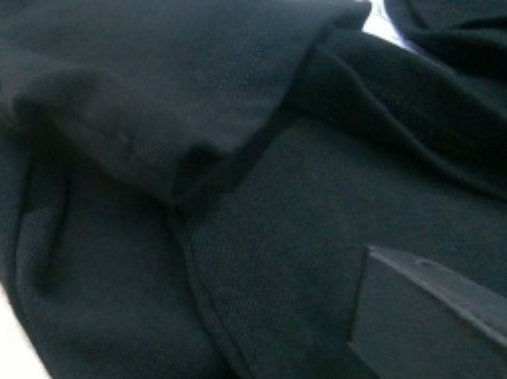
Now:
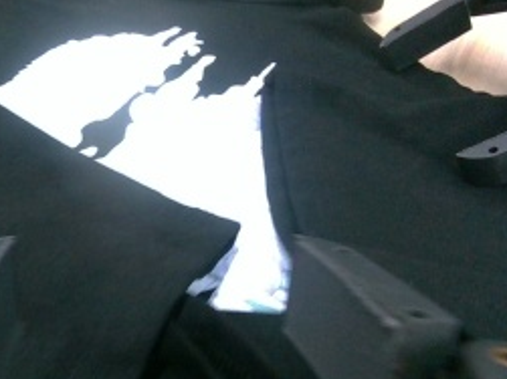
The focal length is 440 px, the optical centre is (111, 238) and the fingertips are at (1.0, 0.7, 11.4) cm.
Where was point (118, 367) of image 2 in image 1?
[263, 85]
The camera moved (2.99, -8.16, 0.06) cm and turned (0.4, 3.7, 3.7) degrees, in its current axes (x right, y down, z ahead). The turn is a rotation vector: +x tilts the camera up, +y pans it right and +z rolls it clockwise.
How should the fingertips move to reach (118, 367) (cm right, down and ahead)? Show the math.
Match in image 1: (263, 85)
Lens distortion: small
With the camera's turn undone = (263, 85) rotated by (-0.4, -3.7, -3.7) degrees = (222, 83)
Disparity in y = 83 - 367 = -284 px
Pixels from centre = 83 - 238 = -155 px
Depth = (focal length * move down - pixels from centre * move ahead) / disparity = (440 * (-8.16) - (-155) * 0.06) / (-284) = (-3590.4 - (-9.3)) / (-284) = -3581.1 / (-284) = 12.6 cm
Right of the camera = (x - centre x) * depth / focal length = (118 - 111) * 12.6 / 440 = 0.2 cm
Down from the camera = (y - centre y) * depth / focal length = (367 - 238) * 12.6 / 440 = 3.7 cm
Offset = (right, down, depth) - fingertips = (0.2, 3.7, 12.6) - (1.0, 0.7, 11.4) = (-0.8, 3.0, 1.2) cm
Would closing now pinch that exact spot? no
